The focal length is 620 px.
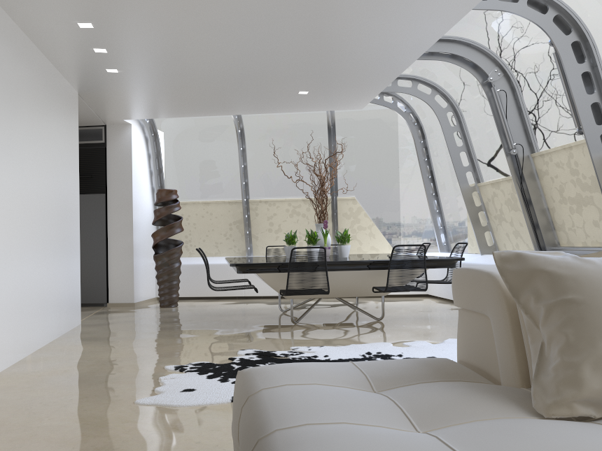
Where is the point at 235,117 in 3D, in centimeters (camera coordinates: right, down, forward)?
(-107, -176, 1014)

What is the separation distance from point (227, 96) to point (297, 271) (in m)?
3.19

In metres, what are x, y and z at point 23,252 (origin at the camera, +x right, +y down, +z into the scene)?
(-2.44, 0.23, 5.45)

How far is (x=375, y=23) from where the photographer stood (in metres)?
5.55

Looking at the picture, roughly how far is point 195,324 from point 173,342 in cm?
134

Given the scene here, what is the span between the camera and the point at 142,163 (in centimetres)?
1031

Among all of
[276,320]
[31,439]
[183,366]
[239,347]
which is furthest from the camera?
[276,320]

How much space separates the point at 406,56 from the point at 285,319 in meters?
3.42

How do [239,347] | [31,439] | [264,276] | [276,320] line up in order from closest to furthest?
1. [31,439]
2. [239,347]
3. [264,276]
4. [276,320]

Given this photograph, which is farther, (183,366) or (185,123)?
(185,123)

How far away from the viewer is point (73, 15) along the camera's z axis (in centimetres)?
520

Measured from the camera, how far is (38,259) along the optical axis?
19.5 ft

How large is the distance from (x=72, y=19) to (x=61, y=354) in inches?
115

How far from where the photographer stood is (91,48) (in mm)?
6078

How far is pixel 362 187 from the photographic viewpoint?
10.7 meters

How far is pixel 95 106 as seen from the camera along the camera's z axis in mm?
8603

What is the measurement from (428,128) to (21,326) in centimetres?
690

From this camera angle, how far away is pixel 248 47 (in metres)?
6.17

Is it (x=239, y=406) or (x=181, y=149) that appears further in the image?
(x=181, y=149)

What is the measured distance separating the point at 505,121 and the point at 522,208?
3.38 ft

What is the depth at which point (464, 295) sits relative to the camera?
2.46 m

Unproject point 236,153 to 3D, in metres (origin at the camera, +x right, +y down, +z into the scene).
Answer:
(-1.12, -1.25, 10.72)
